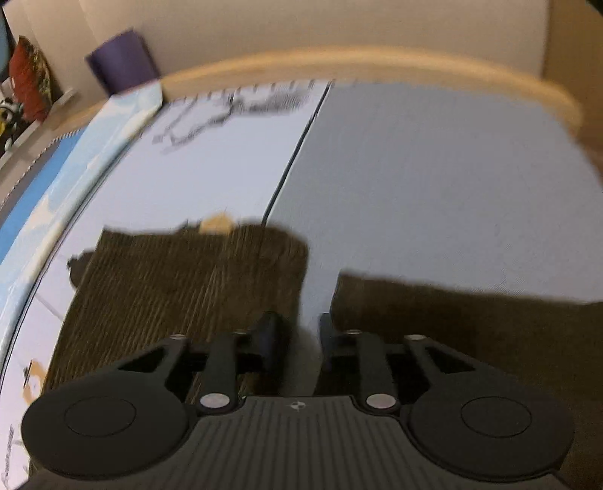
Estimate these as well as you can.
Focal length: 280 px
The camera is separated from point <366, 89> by 32.0 cm.
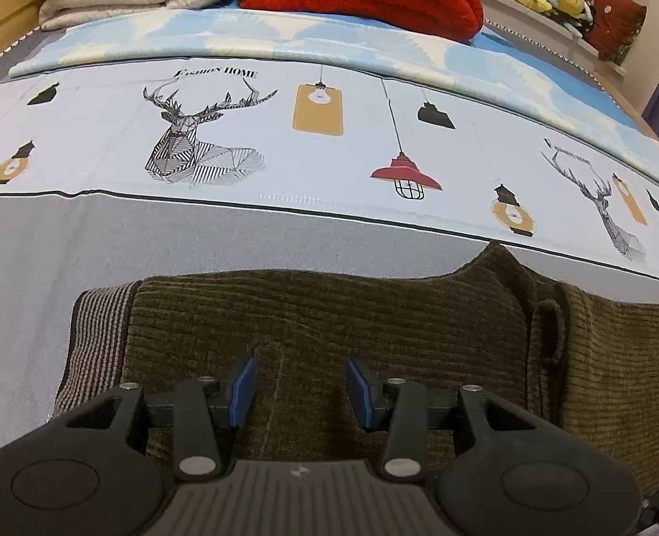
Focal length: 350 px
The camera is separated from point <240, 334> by 18.7 cm.
